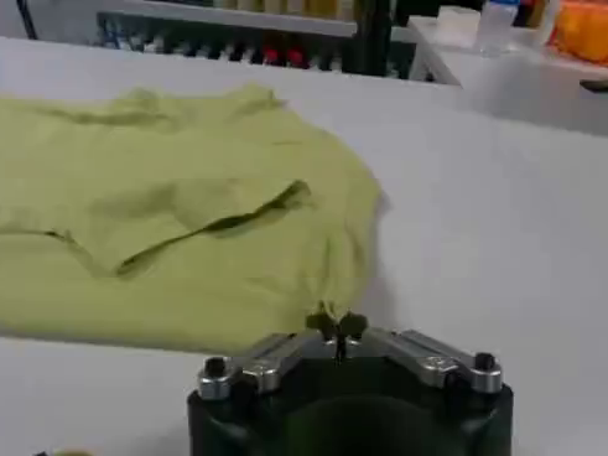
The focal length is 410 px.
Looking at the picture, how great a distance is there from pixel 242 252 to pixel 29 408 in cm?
13.6

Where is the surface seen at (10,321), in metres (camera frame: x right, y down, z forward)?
(-0.154, 0.049, 0.221)

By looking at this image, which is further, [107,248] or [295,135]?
[295,135]

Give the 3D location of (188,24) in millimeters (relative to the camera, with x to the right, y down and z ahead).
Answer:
(-392, -696, 1432)

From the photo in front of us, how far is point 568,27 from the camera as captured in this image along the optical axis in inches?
32.36

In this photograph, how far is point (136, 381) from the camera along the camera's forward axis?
20.1 cm

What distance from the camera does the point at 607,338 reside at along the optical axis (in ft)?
0.79

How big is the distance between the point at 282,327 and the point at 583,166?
1.313ft

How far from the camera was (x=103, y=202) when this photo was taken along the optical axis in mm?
293

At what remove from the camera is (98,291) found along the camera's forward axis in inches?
9.47

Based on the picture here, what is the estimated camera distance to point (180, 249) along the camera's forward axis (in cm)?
27.2

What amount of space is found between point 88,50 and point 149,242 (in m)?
0.45

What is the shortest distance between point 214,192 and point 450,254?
0.18 metres

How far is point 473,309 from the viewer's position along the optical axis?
254mm

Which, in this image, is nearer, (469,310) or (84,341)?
(84,341)

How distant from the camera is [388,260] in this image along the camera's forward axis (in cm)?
28.4

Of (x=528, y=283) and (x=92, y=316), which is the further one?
(x=528, y=283)
